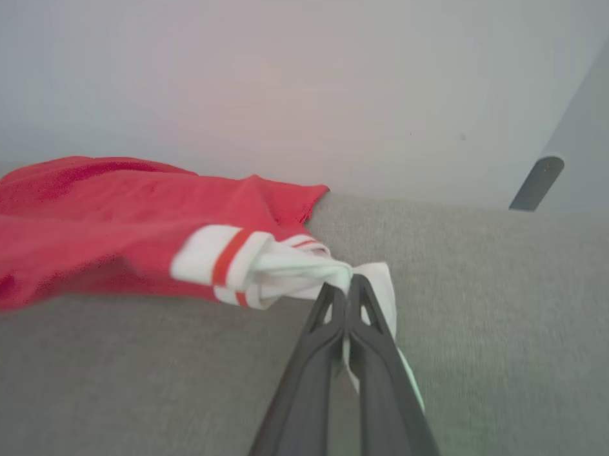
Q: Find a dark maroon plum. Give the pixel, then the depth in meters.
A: dark maroon plum not visible
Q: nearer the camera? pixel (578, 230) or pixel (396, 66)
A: pixel (578, 230)
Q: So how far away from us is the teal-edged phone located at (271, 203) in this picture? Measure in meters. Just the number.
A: no teal-edged phone in this image
